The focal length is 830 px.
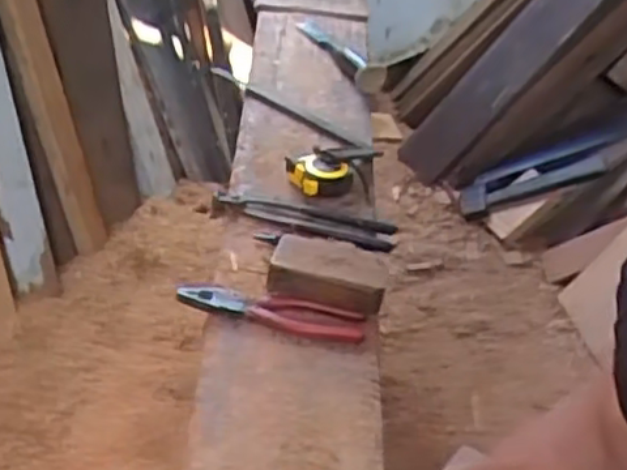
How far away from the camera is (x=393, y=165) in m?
2.03

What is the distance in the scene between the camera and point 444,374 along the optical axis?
5.425 feet

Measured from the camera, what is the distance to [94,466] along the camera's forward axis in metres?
1.15

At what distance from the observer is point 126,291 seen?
146.9 centimetres

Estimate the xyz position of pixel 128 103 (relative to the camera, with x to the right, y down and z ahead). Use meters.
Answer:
(-0.341, -0.242, 1.504)

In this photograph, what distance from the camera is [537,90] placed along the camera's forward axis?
2.03m

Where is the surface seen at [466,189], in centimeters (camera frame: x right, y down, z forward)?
(36.0, -10.8, 198.6)

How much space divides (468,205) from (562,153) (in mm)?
241

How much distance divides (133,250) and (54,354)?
0.28 metres

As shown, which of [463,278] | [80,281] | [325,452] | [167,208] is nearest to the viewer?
[325,452]

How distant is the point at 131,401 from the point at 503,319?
87.7 cm

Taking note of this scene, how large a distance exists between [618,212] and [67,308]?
47.79 inches

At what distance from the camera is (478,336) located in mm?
1741

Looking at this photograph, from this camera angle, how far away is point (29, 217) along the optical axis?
4.174 ft

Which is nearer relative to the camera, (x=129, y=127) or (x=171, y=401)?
(x=171, y=401)

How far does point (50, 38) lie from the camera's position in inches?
47.45

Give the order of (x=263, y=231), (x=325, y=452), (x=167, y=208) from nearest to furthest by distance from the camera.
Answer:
(x=325, y=452), (x=263, y=231), (x=167, y=208)

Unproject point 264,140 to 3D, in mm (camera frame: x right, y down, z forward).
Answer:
(-65, -126, 1102)

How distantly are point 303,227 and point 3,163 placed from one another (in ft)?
1.69

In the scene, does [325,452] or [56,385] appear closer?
[325,452]

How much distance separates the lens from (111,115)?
1431 mm

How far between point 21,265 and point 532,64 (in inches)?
51.23

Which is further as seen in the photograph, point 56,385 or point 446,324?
point 446,324
